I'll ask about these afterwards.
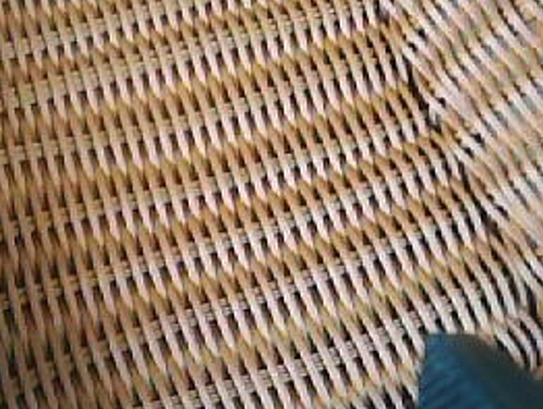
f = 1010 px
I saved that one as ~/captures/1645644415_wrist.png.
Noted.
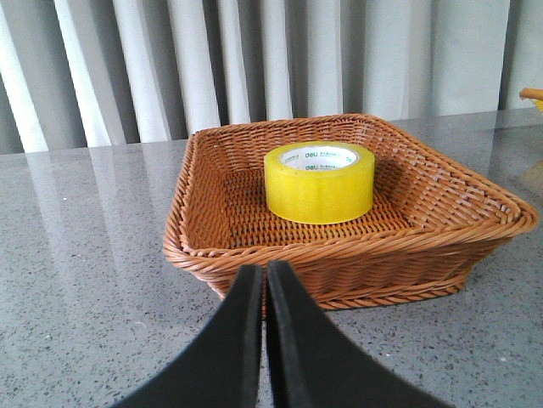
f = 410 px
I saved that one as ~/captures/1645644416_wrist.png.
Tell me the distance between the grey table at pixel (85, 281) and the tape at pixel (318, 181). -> approx. 21.4 cm
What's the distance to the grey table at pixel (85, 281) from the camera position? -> approx. 34.7 cm
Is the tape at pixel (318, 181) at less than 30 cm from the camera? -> no
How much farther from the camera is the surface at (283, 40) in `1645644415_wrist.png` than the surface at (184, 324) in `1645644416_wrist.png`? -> 4.5 cm
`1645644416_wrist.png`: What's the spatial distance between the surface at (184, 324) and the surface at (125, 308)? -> approx. 5.4 cm
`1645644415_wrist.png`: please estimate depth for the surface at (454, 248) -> approx. 30.6 cm
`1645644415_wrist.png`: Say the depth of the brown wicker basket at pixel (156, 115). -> approx. 31.8 cm
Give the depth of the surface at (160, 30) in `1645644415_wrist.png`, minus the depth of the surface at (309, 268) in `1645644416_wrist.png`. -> 8.3 cm
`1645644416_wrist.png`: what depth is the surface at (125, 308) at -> approx. 30.9 cm
